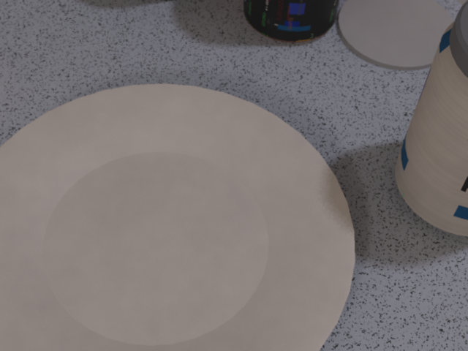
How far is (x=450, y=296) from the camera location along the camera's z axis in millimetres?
428

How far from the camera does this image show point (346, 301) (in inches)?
16.67

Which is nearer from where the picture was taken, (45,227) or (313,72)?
(45,227)

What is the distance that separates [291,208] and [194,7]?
8.24 inches

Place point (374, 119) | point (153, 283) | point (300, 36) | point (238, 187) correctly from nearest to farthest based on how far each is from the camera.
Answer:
1. point (153, 283)
2. point (238, 187)
3. point (374, 119)
4. point (300, 36)

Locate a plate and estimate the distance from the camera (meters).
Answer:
[169, 227], 0.444 meters

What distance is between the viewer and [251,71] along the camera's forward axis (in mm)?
533

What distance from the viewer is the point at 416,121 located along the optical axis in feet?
1.402

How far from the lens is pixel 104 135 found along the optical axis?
1.567ft

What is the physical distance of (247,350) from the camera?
0.391 metres

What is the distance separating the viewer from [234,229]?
445 mm

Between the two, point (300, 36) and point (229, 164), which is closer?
point (229, 164)

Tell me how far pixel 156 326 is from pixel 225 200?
9.5 centimetres

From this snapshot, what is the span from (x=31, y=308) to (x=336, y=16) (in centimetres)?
32.0

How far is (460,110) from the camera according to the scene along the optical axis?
1.240 ft

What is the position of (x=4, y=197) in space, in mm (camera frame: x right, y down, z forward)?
(-142, 14, 442)

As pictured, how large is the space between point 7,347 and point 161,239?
0.108 metres

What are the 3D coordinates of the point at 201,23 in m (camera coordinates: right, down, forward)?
(-0.026, -0.119, 0.562)
